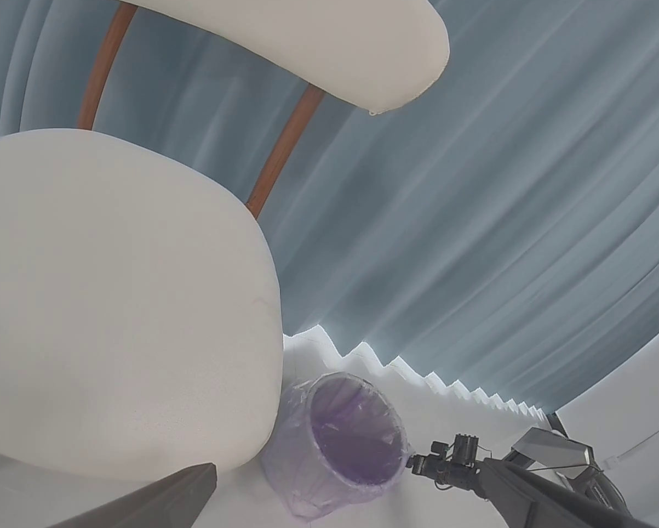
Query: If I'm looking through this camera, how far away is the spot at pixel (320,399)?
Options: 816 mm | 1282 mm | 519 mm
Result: 519 mm
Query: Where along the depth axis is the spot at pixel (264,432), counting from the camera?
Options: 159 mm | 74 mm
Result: 159 mm
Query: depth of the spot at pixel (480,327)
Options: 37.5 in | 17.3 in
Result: 37.5 in
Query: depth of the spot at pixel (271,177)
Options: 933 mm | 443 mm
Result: 443 mm
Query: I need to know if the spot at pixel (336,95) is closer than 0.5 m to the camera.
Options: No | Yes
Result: Yes
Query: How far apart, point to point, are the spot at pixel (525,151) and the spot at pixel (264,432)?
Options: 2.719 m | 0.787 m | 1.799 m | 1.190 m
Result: 0.787 m
